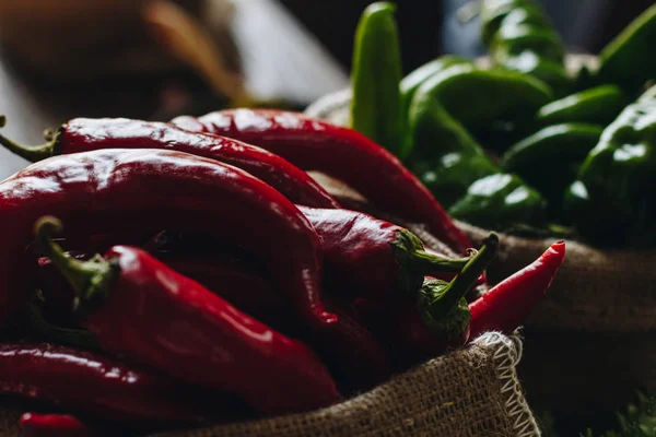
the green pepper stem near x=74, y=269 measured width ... 13 millimetres.
